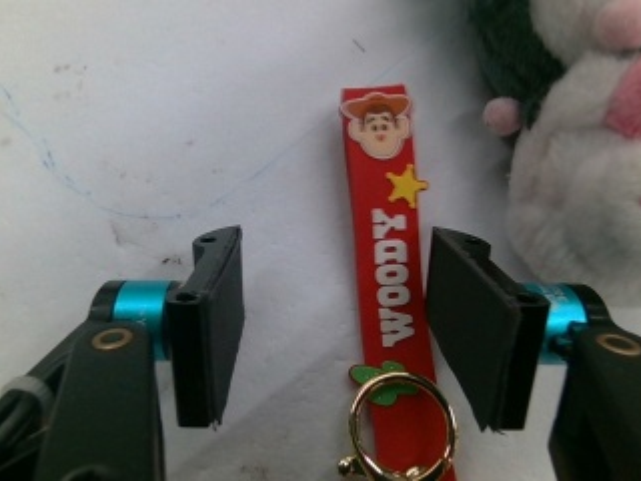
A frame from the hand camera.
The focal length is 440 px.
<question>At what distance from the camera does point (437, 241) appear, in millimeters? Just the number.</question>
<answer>91</answer>
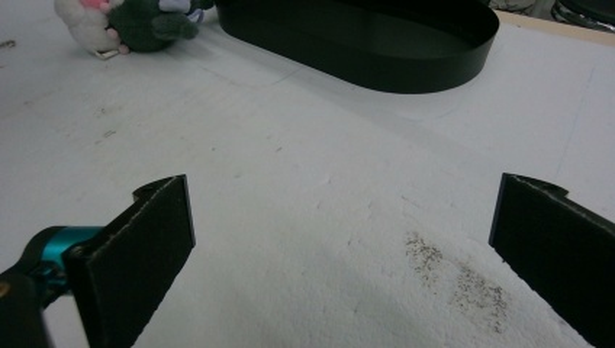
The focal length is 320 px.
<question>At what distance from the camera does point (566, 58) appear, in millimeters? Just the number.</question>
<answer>273</answer>
